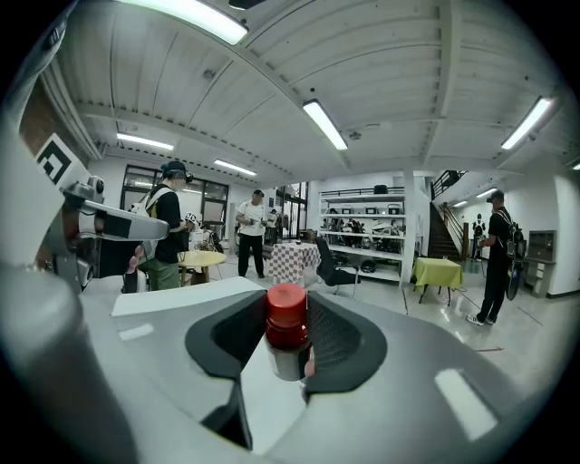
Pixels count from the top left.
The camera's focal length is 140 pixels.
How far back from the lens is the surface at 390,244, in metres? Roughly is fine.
Around 3.0 metres.

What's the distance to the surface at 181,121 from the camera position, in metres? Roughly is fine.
Around 1.8 metres.

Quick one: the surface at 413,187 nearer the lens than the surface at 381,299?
No.

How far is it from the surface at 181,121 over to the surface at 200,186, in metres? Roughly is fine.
Around 2.9 metres.

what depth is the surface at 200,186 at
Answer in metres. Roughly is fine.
Around 4.4 metres.

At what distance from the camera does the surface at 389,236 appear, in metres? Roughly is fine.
Around 2.3 metres.

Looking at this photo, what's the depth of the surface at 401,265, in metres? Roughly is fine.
Around 2.5 metres.

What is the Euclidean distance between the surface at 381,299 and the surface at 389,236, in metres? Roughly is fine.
Around 1.2 metres.

